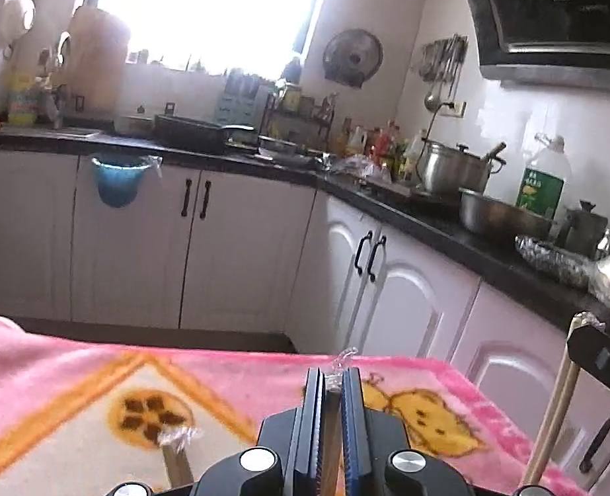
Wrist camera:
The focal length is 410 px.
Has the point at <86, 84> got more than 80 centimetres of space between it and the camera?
Yes.
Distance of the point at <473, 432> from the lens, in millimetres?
444 millimetres from the camera.
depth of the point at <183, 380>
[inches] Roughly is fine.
17 inches, roughly.
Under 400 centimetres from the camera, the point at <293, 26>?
Yes.
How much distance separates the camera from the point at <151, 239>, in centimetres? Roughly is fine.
129 centimetres, roughly.
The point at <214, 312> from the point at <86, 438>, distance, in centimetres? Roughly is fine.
About 116 centimetres, straight-line.
